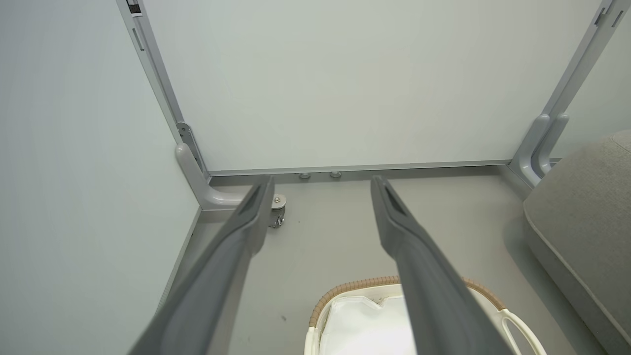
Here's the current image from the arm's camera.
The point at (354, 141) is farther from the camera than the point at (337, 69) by 12.4 centimetres.
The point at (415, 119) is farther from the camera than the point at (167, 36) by 16.1 centimetres.
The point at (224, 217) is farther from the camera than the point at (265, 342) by 22.2 centimetres.
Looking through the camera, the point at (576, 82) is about 58.7 centimetres away.
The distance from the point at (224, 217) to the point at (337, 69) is 48.4 centimetres.
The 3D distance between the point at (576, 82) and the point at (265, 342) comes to 96.2 centimetres.
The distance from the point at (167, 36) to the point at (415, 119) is 59.3 centimetres.
